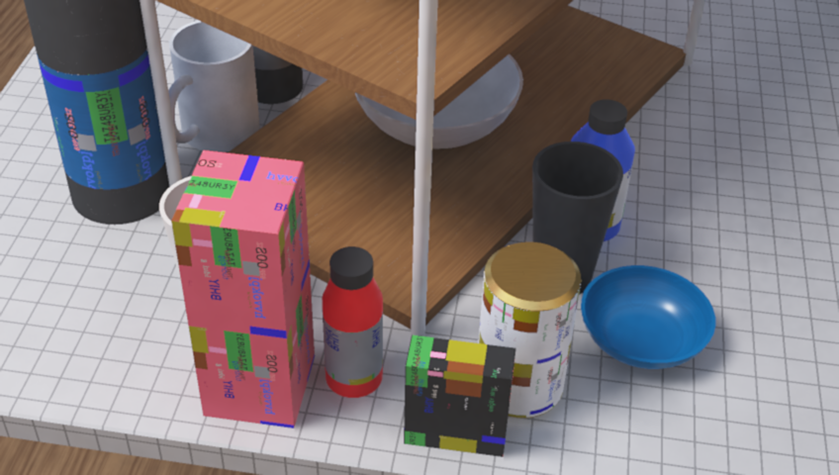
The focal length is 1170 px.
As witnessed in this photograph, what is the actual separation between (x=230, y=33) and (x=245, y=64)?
0.185 m

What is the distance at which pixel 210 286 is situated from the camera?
75.8cm

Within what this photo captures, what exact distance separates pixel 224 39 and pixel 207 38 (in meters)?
0.015

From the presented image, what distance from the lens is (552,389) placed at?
84.4 cm

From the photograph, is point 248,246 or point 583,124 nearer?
point 248,246

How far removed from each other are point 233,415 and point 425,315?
0.558 feet

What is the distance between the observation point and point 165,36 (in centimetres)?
121.6

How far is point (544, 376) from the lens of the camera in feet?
2.713

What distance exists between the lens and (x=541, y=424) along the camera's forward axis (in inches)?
33.72

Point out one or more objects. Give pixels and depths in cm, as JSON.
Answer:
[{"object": "box", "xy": [457, 395], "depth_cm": 79.4}]

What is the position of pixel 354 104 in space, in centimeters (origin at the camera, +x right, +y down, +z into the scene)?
(-6.2, -12.6, 111.3)

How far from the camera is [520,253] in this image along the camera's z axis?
0.811m

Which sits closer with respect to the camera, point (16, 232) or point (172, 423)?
point (172, 423)

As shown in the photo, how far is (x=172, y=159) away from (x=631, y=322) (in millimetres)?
403

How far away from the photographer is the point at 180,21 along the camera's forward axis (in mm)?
1237

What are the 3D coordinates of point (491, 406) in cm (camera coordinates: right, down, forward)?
(4.9, 11.5, 79.7)

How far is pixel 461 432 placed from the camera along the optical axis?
82.1cm

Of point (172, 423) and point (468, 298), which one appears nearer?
point (172, 423)
